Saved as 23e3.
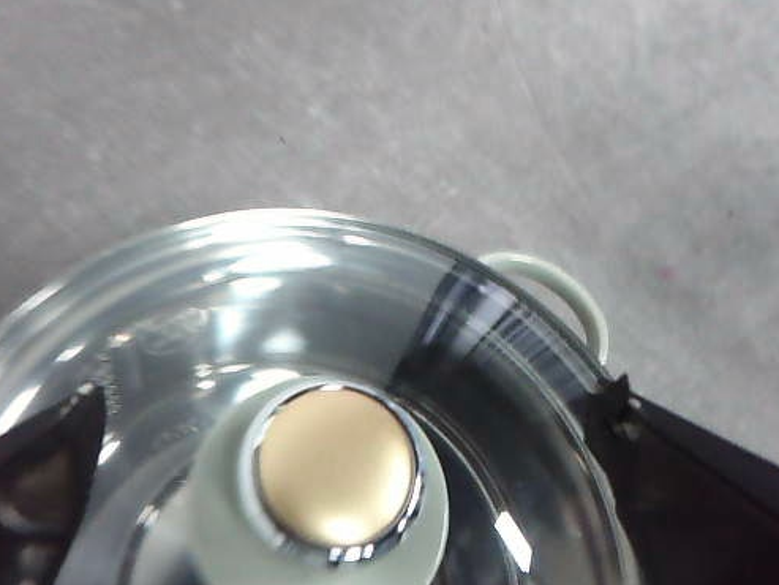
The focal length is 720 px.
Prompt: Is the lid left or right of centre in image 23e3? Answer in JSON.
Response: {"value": "left"}

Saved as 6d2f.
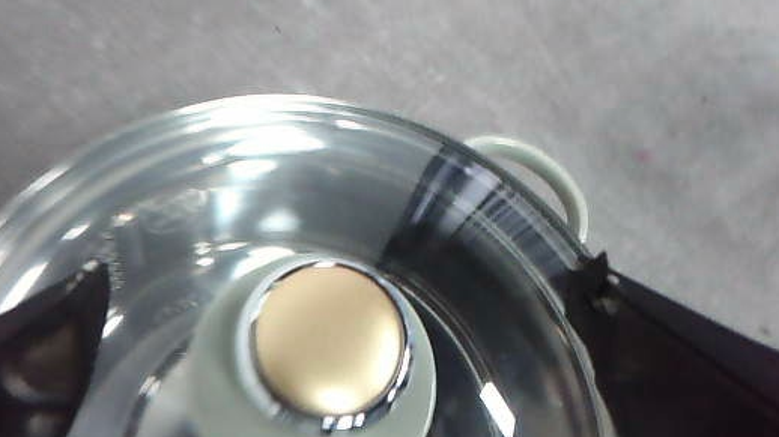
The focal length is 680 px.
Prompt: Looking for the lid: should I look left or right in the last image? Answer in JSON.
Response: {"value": "left"}

